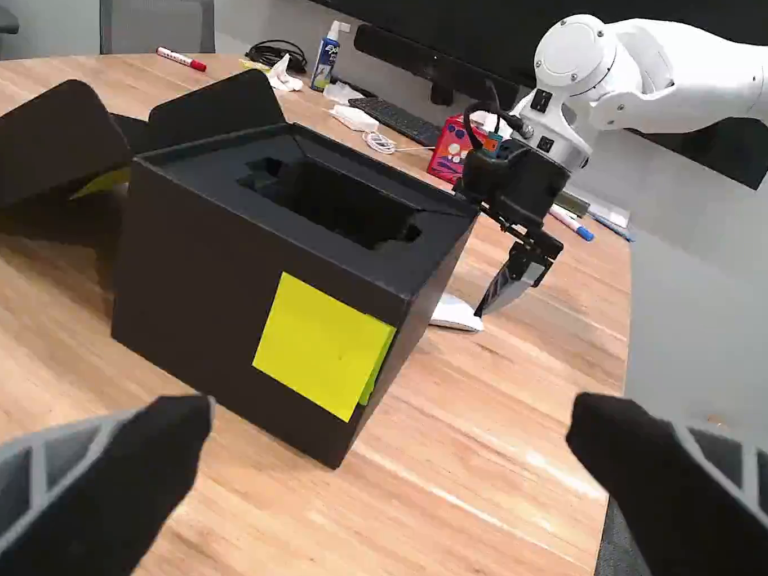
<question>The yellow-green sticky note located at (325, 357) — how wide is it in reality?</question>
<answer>81mm</answer>
